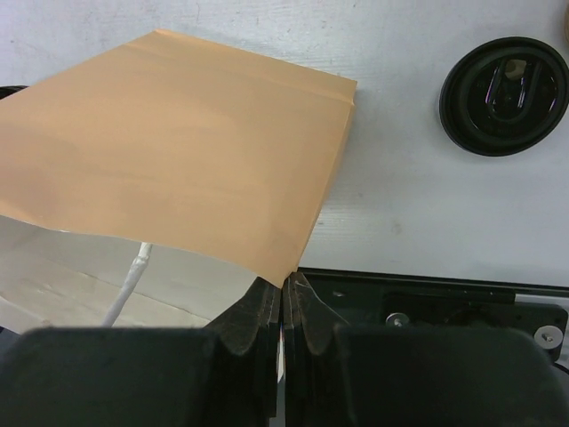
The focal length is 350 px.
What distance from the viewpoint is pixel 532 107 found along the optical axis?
0.836 feet

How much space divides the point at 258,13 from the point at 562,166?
1.165 ft

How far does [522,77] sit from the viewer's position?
253mm

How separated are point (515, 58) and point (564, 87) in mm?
40

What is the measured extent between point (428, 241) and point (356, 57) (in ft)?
0.714

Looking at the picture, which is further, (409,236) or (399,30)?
(409,236)

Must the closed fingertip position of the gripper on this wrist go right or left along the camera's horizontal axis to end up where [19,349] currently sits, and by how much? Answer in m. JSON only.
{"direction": "left", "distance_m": 0.021}

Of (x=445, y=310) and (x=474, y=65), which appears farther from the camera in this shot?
(x=445, y=310)

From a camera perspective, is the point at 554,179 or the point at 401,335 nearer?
the point at 401,335

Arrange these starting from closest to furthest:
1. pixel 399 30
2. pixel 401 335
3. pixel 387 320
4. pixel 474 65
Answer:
pixel 401 335
pixel 474 65
pixel 399 30
pixel 387 320

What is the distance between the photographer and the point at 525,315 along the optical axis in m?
0.396

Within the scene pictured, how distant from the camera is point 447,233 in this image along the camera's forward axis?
1.287ft

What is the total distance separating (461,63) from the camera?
0.267m

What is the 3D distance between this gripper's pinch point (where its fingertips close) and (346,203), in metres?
0.268

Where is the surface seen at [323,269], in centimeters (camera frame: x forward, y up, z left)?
(43.0, -7.0, -5.0)

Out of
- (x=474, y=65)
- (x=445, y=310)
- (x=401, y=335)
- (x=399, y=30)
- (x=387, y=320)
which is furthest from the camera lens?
(x=387, y=320)

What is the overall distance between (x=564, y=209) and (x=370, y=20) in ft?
0.934

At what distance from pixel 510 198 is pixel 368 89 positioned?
192 millimetres

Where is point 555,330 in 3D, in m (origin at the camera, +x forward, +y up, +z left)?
(0.394, -0.135, -0.311)

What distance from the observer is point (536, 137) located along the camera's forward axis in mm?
262

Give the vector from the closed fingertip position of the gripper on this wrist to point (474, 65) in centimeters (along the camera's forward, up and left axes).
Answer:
(11.0, 12.8, -14.6)

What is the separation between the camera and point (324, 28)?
364 millimetres

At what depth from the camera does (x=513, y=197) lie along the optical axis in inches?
14.61

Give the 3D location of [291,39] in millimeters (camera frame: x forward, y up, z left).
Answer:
(372, 185, -9)

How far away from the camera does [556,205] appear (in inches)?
14.39

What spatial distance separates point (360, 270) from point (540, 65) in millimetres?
263

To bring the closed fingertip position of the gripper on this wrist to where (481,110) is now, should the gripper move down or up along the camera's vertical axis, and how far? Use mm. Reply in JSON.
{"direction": "up", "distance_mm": 96}
